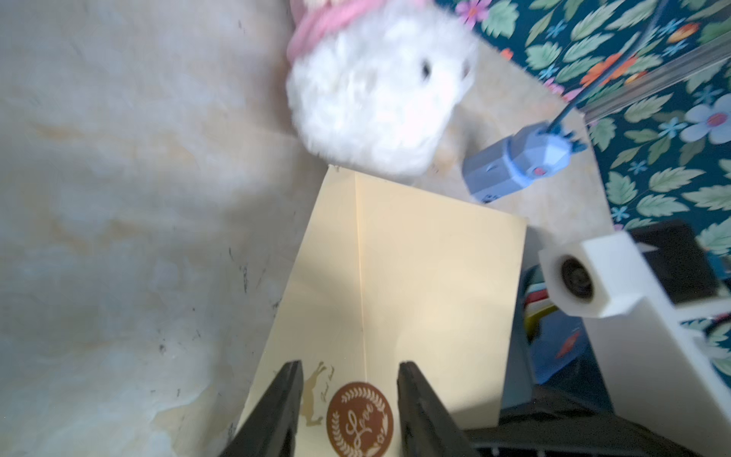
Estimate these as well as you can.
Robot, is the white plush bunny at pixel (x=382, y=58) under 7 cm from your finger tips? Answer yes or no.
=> no
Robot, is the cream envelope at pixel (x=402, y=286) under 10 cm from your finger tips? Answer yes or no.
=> yes
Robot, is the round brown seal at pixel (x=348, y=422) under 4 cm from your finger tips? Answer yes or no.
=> yes
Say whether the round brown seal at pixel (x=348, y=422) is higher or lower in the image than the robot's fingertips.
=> lower
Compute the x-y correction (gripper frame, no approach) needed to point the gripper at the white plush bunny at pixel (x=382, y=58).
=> right: 1.6 cm and up: 10.4 cm
